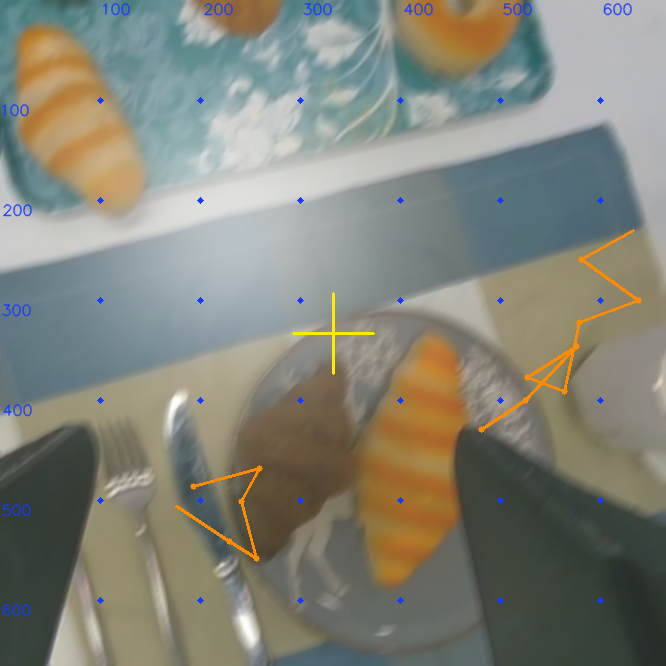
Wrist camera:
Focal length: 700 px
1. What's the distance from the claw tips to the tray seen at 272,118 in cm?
36.2cm
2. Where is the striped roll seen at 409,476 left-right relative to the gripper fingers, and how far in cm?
right 6.8cm
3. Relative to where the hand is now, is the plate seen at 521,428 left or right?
right
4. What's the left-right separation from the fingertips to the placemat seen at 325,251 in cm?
right 2.1cm
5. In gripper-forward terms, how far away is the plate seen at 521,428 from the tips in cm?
17.6cm
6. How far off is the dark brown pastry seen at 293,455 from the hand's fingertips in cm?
23.9cm
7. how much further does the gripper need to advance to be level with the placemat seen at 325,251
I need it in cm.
26.7cm
